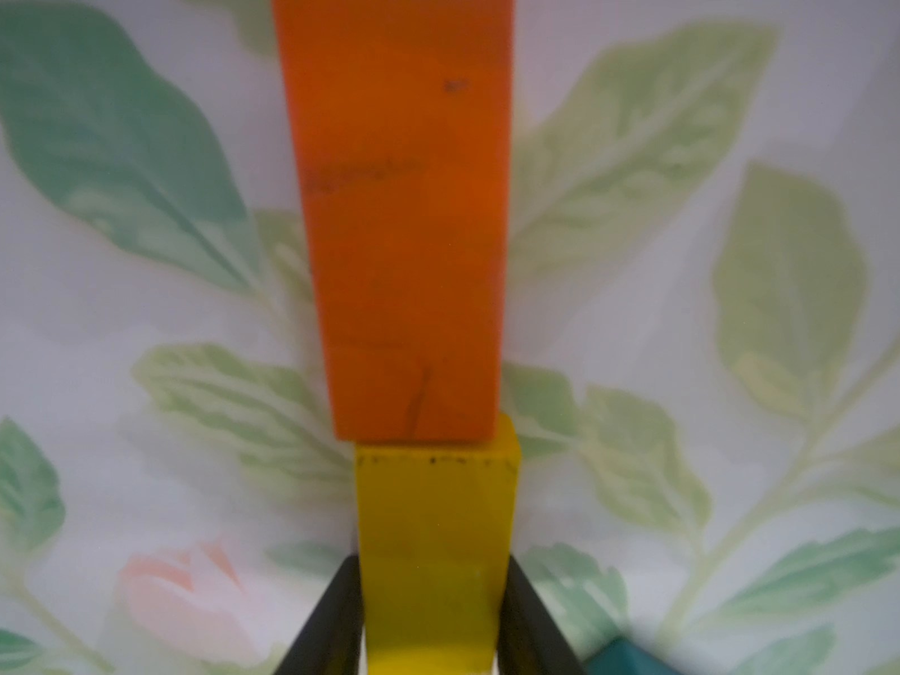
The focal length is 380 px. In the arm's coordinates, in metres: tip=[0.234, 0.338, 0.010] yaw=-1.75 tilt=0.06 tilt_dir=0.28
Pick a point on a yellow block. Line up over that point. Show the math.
Yellow block: at (436, 527)
Where the gripper would land: (432, 560)
Offset right in the image ~ 0.001 m
Offset up in the image ~ 0.026 m
Image right, in the arm's axes = (cos(yaw), sin(yaw)) = (cos(-1.75), sin(-1.75)) = (-0.178, -0.984)
Image up, in the arm's axes = (-sin(yaw), cos(yaw)) = (0.984, -0.178)
Move = offset right * image right + offset up * image up = 0.001 * (-0.178, -0.984) + 0.026 * (0.984, -0.178) = (0.025, -0.006) m
New position = tip + move = (0.234, 0.338) + (0.025, -0.006) = (0.259, 0.332) m
Distance to move = sqrt(0.025**2 + (-0.006)**2) = 0.026 m
Lined up already (within 0.02 m)? 0.026 >= 0.02, so no
